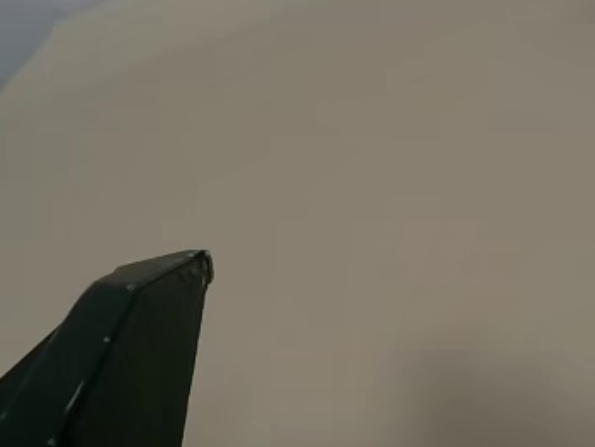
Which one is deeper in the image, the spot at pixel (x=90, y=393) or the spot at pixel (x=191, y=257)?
spot at pixel (x=191, y=257)

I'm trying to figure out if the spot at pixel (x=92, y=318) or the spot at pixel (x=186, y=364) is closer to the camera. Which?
spot at pixel (x=92, y=318)

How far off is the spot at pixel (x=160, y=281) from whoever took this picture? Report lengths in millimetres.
85

